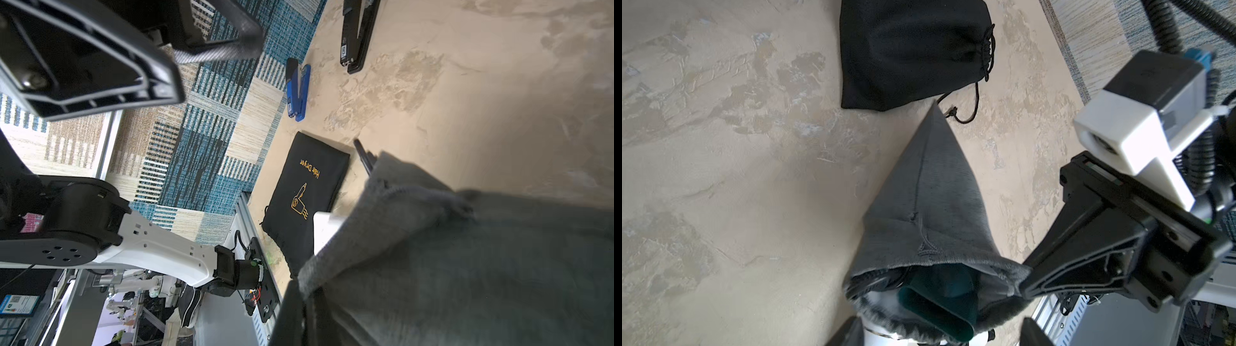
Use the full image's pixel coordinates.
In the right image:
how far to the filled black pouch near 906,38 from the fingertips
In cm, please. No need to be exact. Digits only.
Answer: 29
